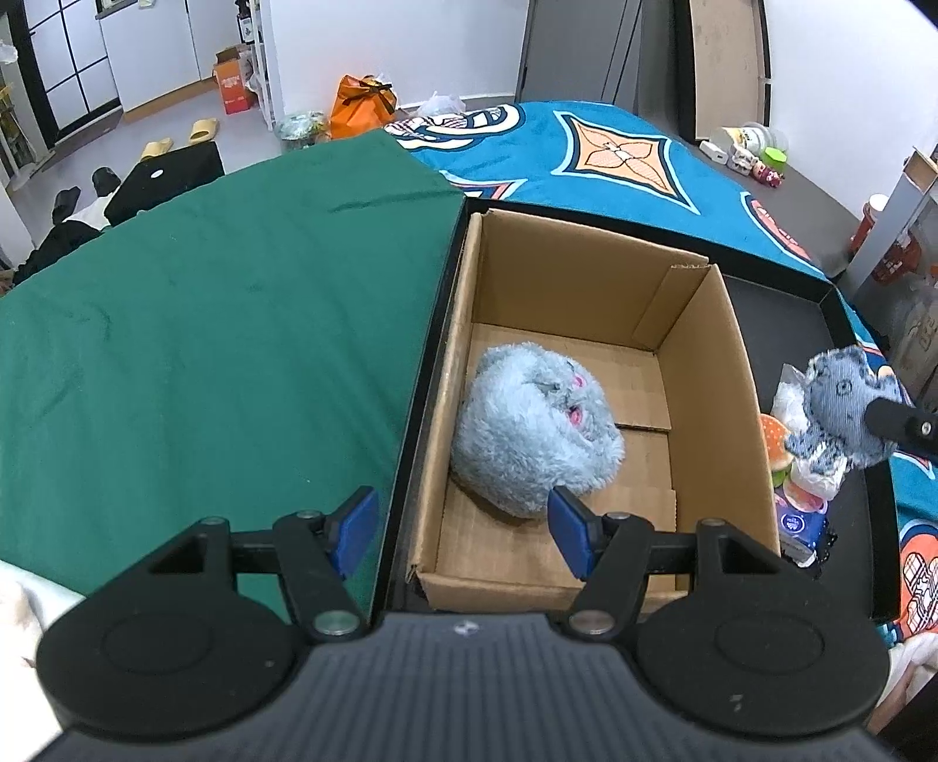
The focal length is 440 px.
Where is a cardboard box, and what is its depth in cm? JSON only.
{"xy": [643, 313], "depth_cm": 25.9}
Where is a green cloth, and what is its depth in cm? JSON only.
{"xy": [223, 356], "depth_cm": 28.4}
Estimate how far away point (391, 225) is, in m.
0.362
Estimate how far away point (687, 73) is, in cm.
51.5
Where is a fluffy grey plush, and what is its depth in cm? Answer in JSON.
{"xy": [535, 427], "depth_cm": 17.7}
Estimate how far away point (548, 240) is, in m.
0.229
